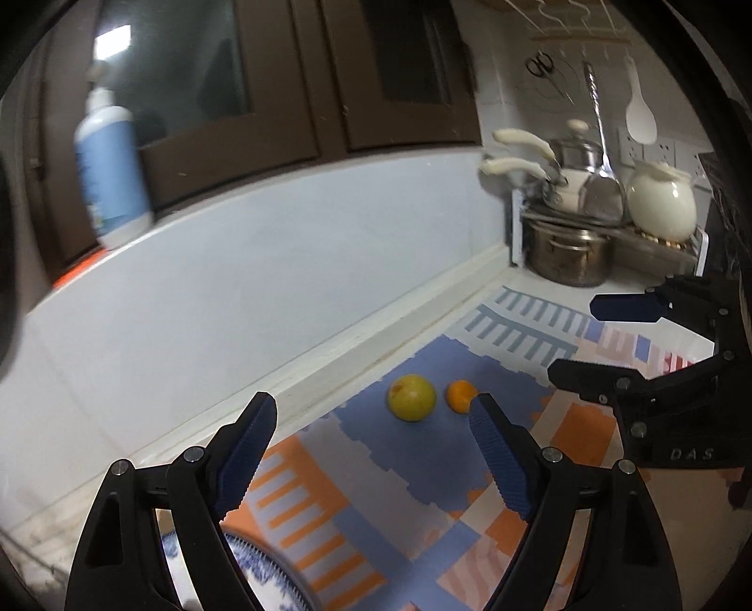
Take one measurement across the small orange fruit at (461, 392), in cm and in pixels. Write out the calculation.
Real size ~ 3.5 cm
Edge pixels: (451, 410), (468, 380)
Size in the image = sqrt((468 - 451)**2 + (410 - 380)**2) = 34 px
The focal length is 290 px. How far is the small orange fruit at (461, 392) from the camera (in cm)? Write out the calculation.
Distance from the camera = focal length * real size / size in the image = 290 * 3.5 / 34 = 29.9 cm
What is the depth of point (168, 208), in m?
0.23
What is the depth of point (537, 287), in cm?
47.6
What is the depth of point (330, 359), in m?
0.34
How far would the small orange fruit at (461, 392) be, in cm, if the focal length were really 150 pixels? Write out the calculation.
Distance from the camera = focal length * real size / size in the image = 150 * 3.5 / 34 = 15.4 cm
